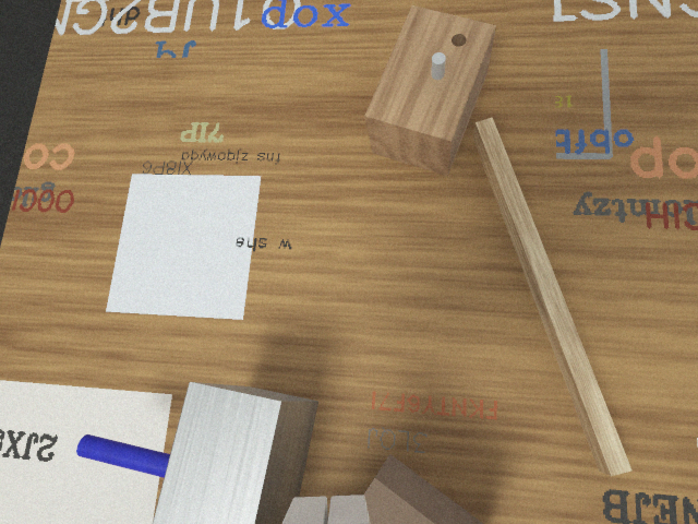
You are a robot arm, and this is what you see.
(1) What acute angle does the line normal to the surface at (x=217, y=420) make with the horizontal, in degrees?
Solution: ~90 degrees
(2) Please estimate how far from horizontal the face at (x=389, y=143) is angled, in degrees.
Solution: ~90 degrees
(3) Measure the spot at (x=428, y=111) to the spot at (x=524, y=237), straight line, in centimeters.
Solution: ~8 cm
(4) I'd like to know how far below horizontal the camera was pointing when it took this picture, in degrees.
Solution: ~73 degrees
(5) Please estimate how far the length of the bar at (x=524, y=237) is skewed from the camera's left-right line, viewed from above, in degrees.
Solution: ~75 degrees
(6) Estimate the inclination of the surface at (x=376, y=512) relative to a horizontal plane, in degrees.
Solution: ~0 degrees
